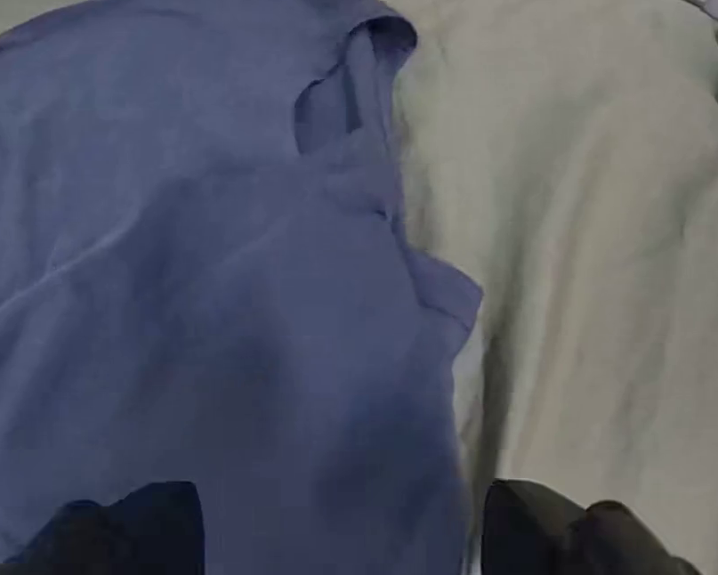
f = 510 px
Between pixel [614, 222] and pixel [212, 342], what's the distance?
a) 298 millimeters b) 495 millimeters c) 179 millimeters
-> c) 179 millimeters
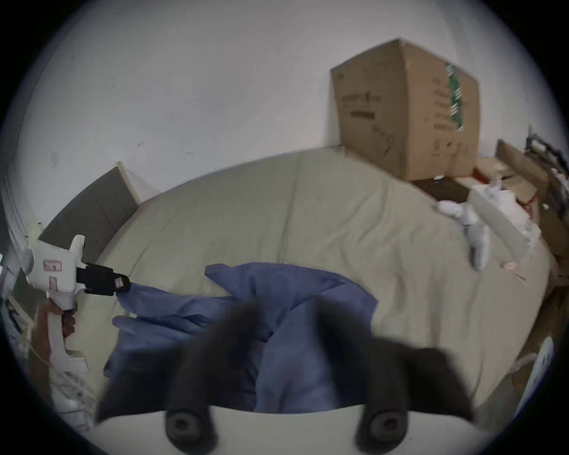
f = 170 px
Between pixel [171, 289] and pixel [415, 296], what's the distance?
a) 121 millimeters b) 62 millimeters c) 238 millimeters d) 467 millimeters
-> d) 467 millimeters
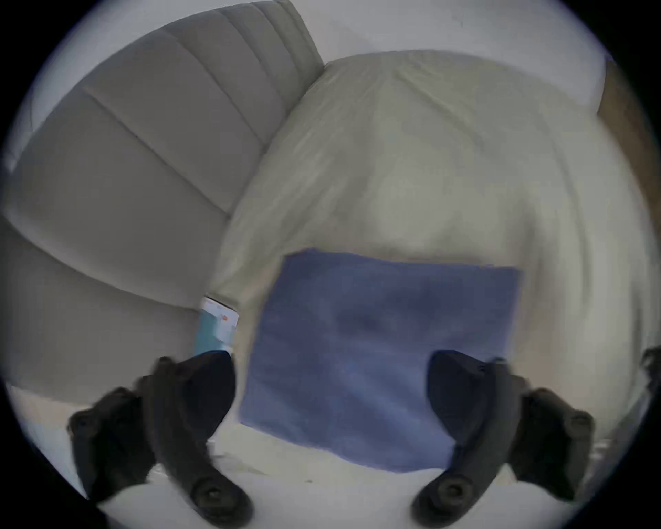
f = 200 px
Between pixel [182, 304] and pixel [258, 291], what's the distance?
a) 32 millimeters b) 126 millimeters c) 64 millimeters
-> b) 126 millimeters
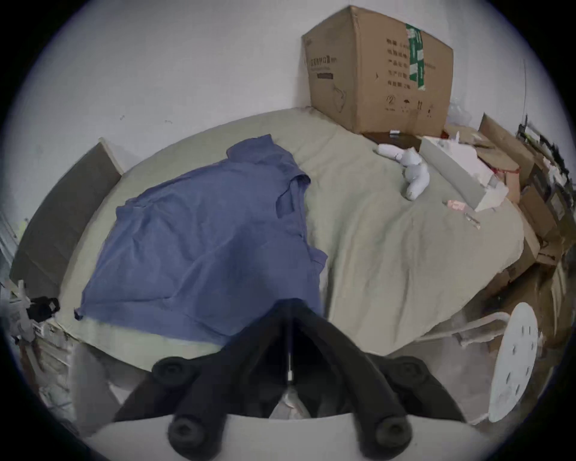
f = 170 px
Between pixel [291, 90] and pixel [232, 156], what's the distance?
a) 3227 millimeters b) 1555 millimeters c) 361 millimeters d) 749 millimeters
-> d) 749 millimeters
